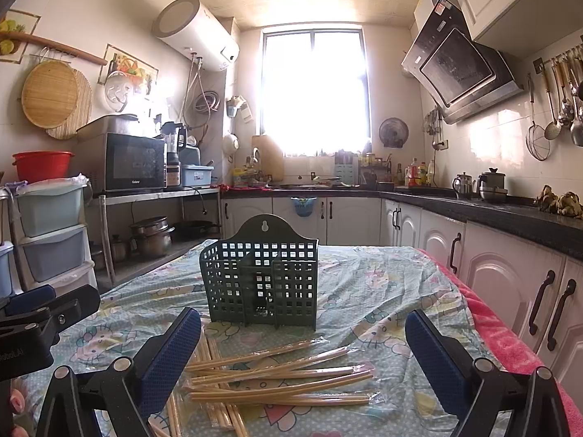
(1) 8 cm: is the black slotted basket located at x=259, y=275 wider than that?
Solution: yes
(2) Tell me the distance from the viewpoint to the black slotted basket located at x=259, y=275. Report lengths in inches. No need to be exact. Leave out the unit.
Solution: 14
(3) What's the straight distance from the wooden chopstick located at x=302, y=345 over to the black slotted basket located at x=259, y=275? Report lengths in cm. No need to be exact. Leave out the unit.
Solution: 12
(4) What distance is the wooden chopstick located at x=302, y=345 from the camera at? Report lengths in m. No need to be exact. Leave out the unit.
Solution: 0.32
